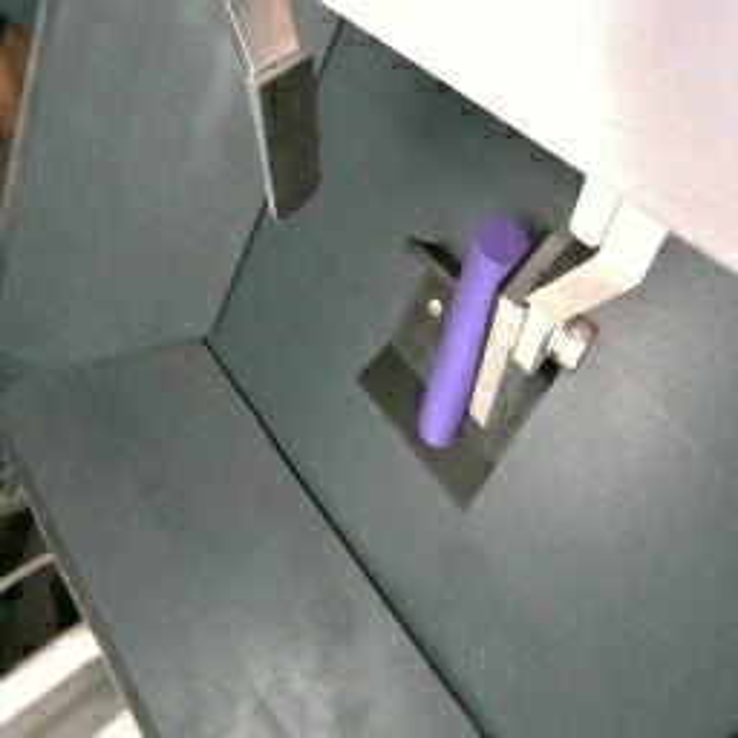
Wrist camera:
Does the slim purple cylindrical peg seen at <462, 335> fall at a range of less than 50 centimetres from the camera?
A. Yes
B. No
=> A
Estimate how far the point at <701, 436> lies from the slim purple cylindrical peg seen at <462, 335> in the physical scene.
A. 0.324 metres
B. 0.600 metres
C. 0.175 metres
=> C
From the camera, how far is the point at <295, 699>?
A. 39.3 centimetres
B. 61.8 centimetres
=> A
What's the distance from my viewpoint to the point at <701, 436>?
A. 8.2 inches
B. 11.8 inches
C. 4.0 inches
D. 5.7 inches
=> B
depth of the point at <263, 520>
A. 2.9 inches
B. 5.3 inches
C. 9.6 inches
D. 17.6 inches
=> D
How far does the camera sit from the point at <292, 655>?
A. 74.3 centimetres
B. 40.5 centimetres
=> B
